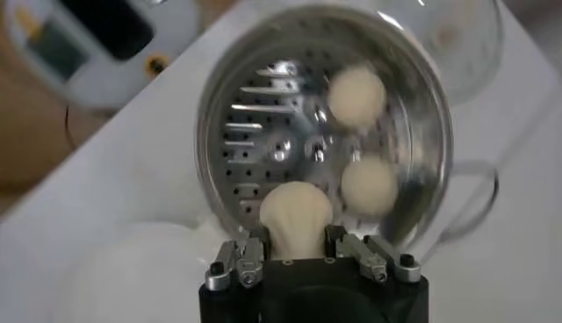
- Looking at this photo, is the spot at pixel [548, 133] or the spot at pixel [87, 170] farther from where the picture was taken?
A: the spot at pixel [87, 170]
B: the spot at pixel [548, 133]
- B
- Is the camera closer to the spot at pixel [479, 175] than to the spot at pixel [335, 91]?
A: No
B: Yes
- A
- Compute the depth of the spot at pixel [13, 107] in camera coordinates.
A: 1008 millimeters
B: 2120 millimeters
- A
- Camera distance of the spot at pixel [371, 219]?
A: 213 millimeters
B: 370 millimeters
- B
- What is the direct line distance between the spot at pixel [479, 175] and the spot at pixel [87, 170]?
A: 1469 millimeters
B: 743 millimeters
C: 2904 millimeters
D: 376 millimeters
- B
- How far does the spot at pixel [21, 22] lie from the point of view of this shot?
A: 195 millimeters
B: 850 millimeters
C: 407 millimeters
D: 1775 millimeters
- B
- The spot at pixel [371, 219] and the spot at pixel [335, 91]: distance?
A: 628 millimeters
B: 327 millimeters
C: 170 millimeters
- C
